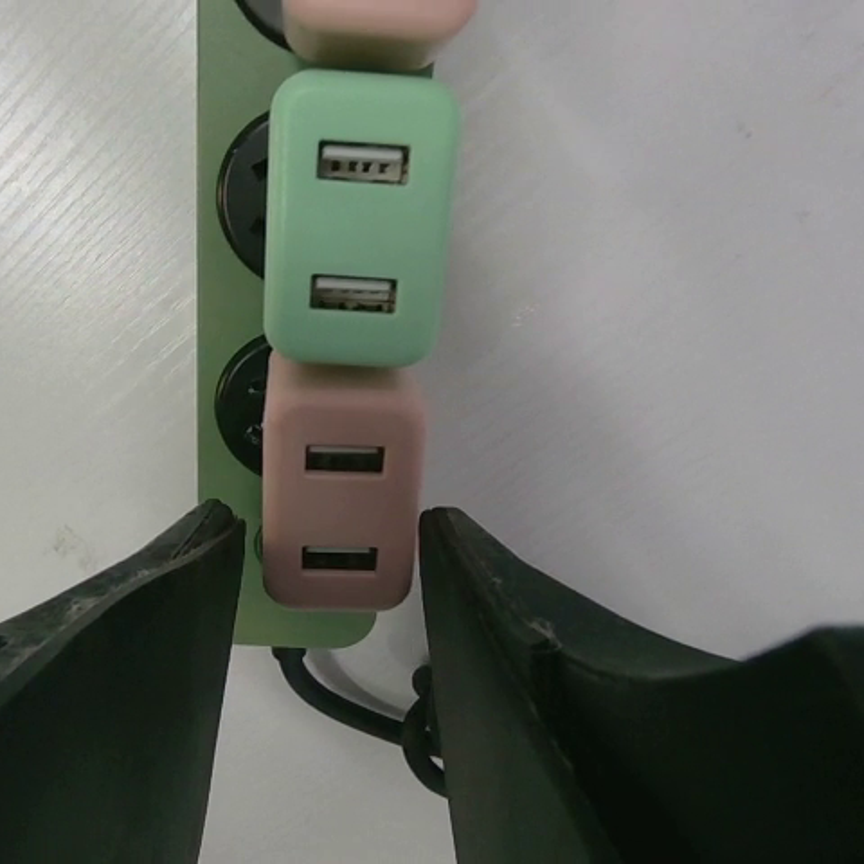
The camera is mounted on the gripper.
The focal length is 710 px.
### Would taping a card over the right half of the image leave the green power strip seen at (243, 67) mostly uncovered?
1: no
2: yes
2

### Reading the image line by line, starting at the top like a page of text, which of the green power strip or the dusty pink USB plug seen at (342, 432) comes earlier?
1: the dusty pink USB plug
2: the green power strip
2

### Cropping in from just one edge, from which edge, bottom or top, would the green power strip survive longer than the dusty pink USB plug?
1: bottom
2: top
1

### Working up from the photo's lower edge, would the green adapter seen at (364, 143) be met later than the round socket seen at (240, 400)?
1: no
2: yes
2

